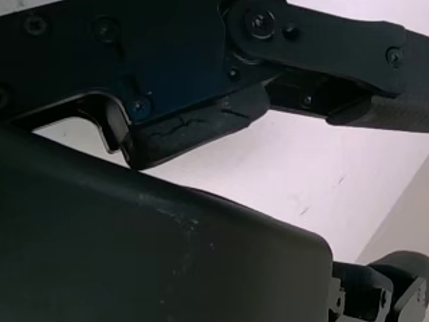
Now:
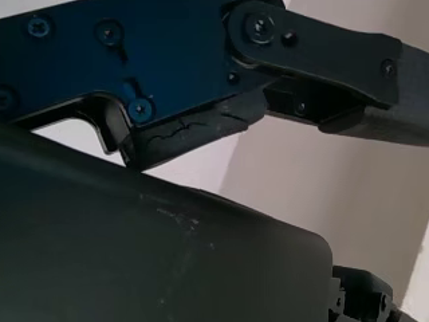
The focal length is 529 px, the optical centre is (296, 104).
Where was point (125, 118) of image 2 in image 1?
on the gripper
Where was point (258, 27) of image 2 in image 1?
on the gripper
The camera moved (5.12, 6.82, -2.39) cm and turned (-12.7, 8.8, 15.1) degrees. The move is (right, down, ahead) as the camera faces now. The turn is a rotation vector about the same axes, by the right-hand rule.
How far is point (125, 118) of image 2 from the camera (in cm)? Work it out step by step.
Same point in image 1: it moves with the camera, so can't triangulate
Depth ≈ 7.6 cm
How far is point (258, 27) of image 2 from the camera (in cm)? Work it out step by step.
Same point in image 1: it moves with the camera, so can't triangulate
Depth ≈ 8.4 cm
